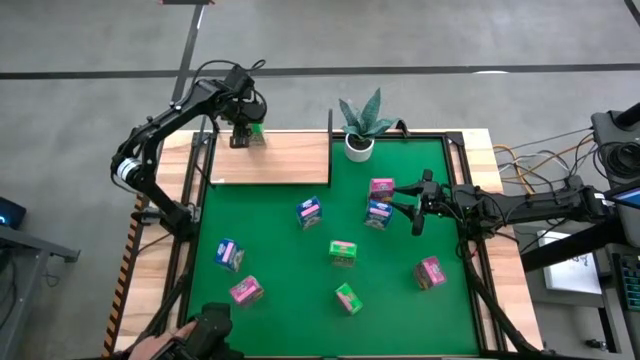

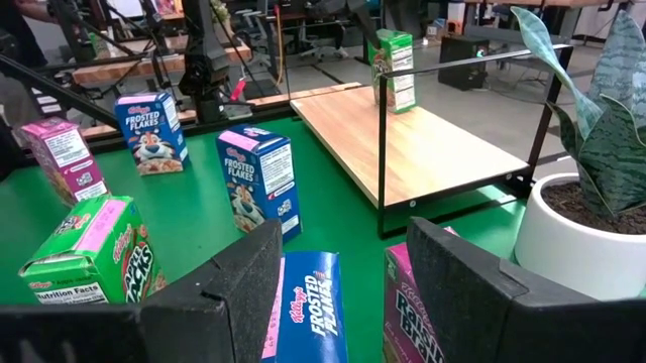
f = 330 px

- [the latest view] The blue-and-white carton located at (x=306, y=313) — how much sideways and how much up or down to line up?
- Left by 2 centimetres and down by 5 centimetres
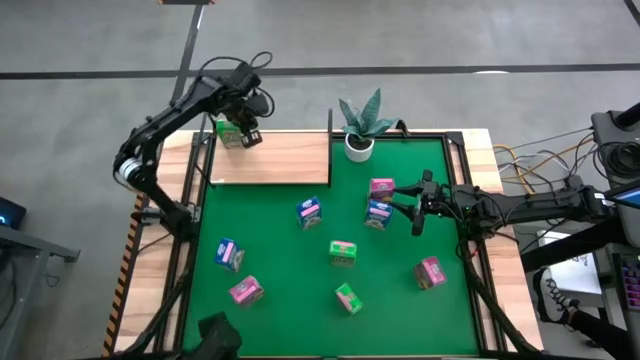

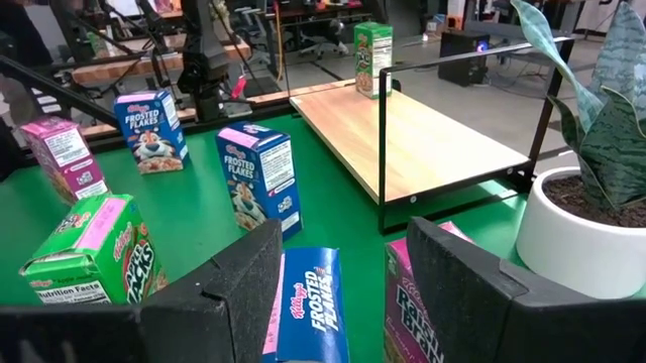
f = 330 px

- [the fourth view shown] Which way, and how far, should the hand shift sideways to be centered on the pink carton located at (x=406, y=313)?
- Right by 4 centimetres
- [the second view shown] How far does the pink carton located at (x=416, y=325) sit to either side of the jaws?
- Right by 4 centimetres
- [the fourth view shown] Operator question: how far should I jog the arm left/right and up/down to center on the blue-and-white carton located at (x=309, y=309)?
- Left by 2 centimetres and down by 5 centimetres
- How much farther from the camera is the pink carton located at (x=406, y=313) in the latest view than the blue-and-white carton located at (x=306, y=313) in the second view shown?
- 4 centimetres
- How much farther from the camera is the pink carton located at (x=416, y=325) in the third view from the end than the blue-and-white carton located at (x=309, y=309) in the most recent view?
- 3 centimetres
